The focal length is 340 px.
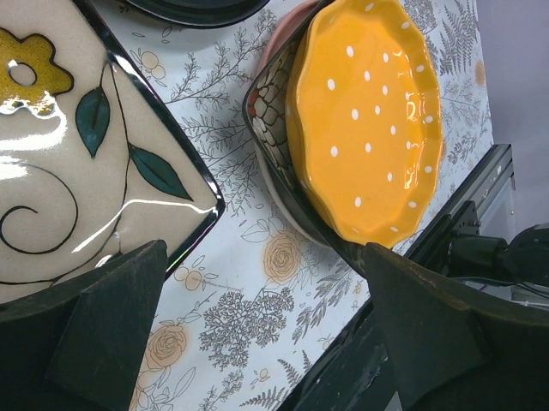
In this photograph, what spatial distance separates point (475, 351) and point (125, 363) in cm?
9.9

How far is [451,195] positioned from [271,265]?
33.3 centimetres

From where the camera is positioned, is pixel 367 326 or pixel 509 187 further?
pixel 509 187

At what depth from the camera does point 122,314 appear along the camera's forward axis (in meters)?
0.10

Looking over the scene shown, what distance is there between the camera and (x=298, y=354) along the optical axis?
282mm

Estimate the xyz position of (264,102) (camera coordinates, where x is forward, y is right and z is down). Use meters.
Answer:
(0.210, -0.002, -0.066)

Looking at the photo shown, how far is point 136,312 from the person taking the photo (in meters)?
0.12

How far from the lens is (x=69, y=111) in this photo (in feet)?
0.46

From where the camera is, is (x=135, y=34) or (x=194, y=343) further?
(x=194, y=343)

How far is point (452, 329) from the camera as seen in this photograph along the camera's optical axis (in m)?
0.08

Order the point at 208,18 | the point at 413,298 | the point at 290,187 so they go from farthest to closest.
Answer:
the point at 290,187
the point at 208,18
the point at 413,298

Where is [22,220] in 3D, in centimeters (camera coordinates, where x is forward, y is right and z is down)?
(13.2, -9.7, 0.5)

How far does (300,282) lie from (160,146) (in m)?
0.17

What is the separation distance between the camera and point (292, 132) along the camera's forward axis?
0.686 ft

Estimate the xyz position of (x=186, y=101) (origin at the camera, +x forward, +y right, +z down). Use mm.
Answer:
(207, -50, -66)

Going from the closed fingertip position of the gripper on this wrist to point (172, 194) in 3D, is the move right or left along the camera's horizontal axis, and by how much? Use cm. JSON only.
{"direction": "left", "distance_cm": 4.6}

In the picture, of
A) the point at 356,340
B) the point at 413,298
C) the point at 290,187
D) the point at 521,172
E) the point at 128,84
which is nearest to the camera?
the point at 413,298

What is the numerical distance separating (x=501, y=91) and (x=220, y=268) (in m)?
0.59

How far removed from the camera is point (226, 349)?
23.5 centimetres

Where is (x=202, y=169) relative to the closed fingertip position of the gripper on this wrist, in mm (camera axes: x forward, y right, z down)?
(23, -32, -38)

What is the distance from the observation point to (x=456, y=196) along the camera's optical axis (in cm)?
47.5

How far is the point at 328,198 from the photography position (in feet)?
0.78

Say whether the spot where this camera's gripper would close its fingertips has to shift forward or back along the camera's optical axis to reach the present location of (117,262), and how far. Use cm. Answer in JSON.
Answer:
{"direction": "back", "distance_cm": 3.7}

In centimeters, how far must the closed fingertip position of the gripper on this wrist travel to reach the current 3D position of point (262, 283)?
11.0

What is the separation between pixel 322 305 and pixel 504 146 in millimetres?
523

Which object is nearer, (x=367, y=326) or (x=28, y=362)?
(x=28, y=362)

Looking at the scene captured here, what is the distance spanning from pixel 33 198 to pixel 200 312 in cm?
12.3
